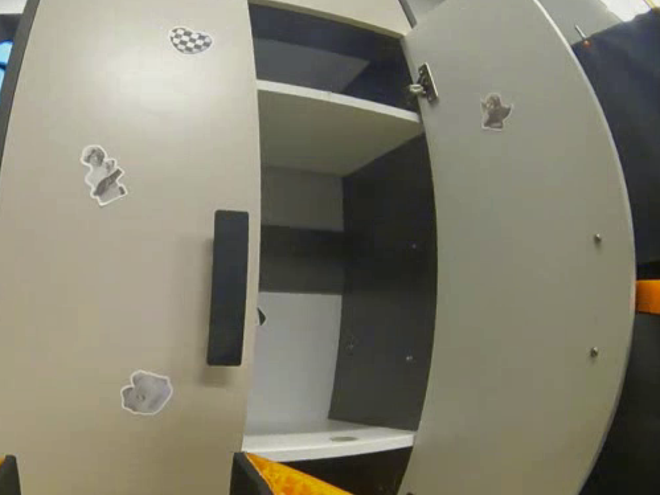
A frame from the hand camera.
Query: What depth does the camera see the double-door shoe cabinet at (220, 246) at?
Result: Roughly 13.5 in.
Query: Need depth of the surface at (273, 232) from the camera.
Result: Roughly 28.6 in.
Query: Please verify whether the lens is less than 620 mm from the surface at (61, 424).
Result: Yep.
